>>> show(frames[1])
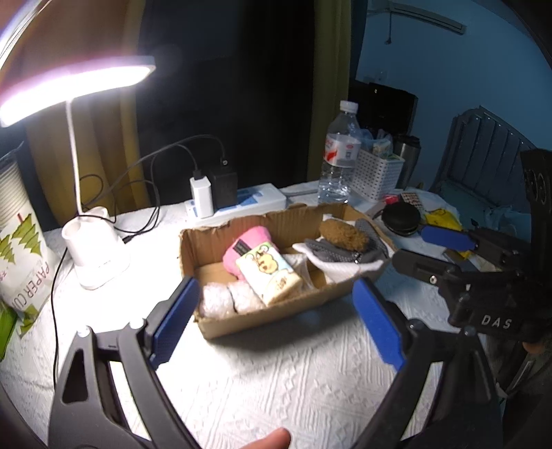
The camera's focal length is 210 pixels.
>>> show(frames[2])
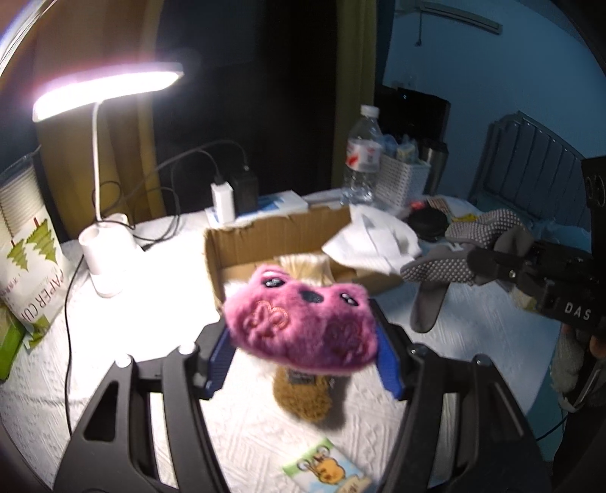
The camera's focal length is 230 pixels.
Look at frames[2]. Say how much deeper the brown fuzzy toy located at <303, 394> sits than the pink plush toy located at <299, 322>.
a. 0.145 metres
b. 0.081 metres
b.
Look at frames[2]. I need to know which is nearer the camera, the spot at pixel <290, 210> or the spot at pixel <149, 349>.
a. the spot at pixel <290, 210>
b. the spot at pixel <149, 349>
b.
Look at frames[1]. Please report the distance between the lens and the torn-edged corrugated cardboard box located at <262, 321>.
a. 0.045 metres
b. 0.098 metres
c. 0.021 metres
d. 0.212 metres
d.
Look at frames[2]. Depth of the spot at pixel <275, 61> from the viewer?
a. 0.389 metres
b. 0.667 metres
b.
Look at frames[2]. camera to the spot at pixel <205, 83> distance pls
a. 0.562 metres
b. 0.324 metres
a.
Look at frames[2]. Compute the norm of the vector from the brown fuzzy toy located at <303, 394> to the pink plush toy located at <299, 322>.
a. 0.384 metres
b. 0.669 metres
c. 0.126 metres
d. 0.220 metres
c.
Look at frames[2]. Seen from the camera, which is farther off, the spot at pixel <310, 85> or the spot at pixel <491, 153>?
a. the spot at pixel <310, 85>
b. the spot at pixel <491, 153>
b.
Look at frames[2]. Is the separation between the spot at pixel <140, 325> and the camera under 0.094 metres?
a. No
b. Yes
a.
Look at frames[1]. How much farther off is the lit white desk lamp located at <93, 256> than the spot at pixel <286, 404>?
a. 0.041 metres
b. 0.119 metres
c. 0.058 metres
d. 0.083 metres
d.
